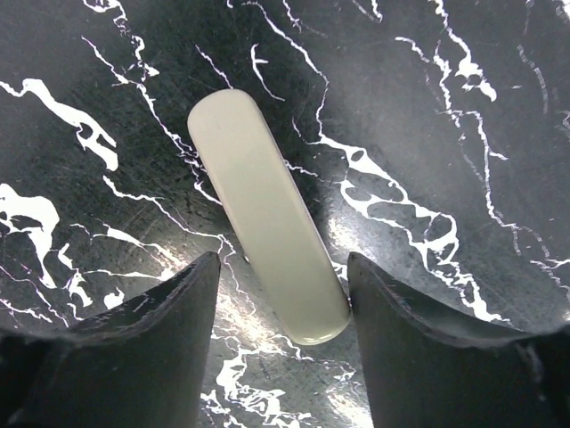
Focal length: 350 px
[request] Distance from the spot at pixel (411, 76) to the spot at pixel (64, 186)?
[A] 11 inches
[B] 27 inches
[C] 7 inches
[D] 17 inches
[reply] C
[request] Distance from the spot at pixel (13, 208) to the spot at pixel (199, 345)?
[A] 2 inches
[B] 5 inches
[C] 3 inches
[D] 9 inches
[reply] B
[request] Distance from the spot at pixel (246, 267) to the spot at pixel (316, 182)?
[A] 2 inches
[B] 5 inches
[reply] A
[request] Work out how far the spot at pixel (199, 345) is from the camera's viewpoint.
[A] 3 inches
[B] 7 inches
[C] 5 inches
[D] 2 inches
[reply] C
